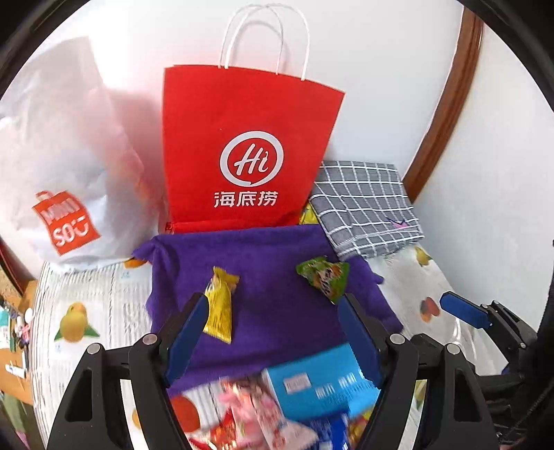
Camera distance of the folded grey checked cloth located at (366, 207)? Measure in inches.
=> 17.3
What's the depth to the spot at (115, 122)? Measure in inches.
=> 7.0
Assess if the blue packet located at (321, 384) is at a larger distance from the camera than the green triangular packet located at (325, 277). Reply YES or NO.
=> NO.
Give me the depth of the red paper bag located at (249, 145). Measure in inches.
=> 9.7
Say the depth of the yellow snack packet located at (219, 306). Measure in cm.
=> 23.4
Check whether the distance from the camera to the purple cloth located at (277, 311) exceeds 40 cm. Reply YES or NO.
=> NO.
